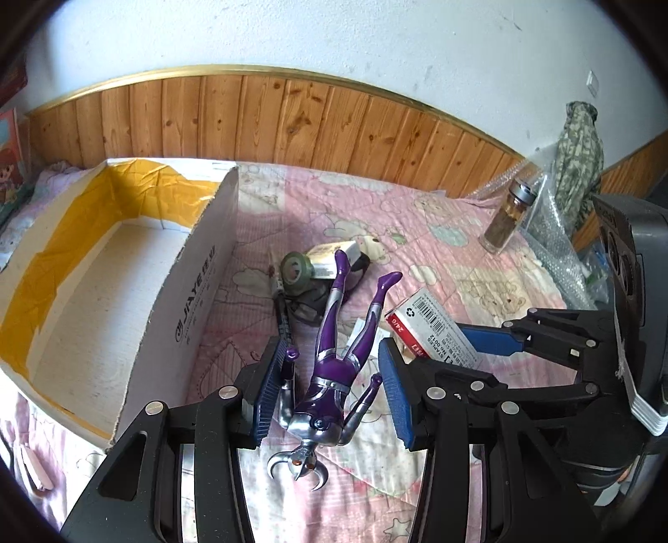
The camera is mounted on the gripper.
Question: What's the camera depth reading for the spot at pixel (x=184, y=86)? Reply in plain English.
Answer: The spot at pixel (x=184, y=86) appears at a camera distance of 32.5 cm.

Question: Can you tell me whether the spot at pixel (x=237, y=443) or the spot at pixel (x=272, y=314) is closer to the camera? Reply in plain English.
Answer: When the spot at pixel (x=237, y=443) and the spot at pixel (x=272, y=314) are compared by distance to the camera, the closer is the spot at pixel (x=237, y=443).

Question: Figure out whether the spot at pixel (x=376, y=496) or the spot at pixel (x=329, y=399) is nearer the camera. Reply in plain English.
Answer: Checking the spot at pixel (x=329, y=399) against the spot at pixel (x=376, y=496), the one with less depth is the spot at pixel (x=329, y=399).

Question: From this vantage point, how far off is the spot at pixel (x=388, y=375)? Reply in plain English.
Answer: The camera is separated from the spot at pixel (x=388, y=375) by 9.9 cm.

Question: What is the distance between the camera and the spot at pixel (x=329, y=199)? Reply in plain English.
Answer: The scene depth at the spot at pixel (x=329, y=199) is 40.4 cm.

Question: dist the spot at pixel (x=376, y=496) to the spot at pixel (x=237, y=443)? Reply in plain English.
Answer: The estimated distance from the spot at pixel (x=237, y=443) to the spot at pixel (x=376, y=496) is 17.7 cm.

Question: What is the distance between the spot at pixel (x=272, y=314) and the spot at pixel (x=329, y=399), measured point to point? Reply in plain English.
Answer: Measured in 3D, the distance from the spot at pixel (x=272, y=314) to the spot at pixel (x=329, y=399) is 16.2 cm.

